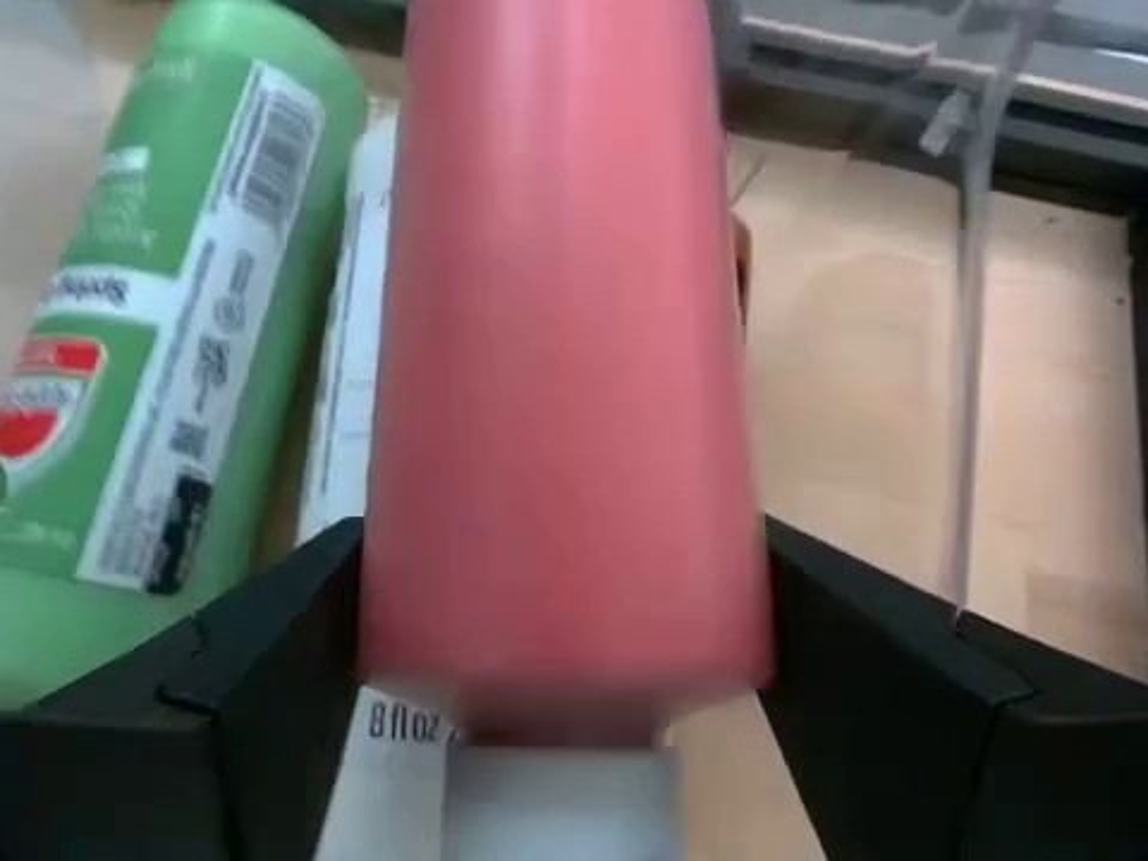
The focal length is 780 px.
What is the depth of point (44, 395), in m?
0.133
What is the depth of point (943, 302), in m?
0.203
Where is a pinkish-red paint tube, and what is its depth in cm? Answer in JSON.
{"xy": [565, 336], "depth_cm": 8.4}
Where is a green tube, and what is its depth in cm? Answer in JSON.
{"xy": [127, 383], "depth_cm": 13.1}
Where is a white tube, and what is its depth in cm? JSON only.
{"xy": [359, 288], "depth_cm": 14.2}
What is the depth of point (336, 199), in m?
0.158
